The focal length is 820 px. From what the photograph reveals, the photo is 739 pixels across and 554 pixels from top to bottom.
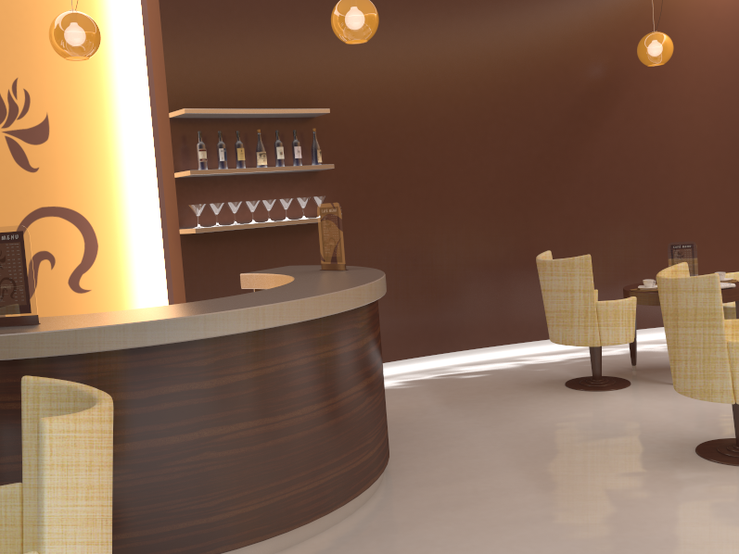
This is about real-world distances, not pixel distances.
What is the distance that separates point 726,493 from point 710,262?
447 centimetres

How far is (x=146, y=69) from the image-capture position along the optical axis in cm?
676

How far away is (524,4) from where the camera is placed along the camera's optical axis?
7.44 metres

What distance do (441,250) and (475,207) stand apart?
0.50 m

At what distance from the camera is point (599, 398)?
5850 mm

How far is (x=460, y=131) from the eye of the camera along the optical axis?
24.1 ft

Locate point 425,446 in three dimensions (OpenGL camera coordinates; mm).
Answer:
(336, -1028, -5014)

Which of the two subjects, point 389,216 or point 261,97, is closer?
point 261,97

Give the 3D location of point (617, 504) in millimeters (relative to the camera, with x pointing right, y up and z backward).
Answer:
(1162, -1064, -3905)

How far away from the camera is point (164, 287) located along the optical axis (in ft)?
22.7

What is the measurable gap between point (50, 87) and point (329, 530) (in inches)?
163

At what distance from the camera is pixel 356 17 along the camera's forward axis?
4.92m

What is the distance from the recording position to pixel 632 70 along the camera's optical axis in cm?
771

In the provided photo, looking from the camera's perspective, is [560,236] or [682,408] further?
[560,236]

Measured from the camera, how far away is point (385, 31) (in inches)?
277

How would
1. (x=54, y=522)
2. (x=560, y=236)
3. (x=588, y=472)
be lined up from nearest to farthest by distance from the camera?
(x=54, y=522), (x=588, y=472), (x=560, y=236)

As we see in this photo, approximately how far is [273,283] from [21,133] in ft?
7.92

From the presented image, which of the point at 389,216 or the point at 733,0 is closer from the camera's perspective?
the point at 389,216

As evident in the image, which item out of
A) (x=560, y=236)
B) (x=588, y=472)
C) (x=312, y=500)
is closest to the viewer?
(x=312, y=500)

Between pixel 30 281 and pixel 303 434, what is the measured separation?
1.34 metres

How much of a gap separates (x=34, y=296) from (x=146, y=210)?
3497mm

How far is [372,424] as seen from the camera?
4180 mm

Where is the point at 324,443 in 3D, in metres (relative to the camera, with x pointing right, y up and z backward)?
(-0.20, -0.76, -3.78)
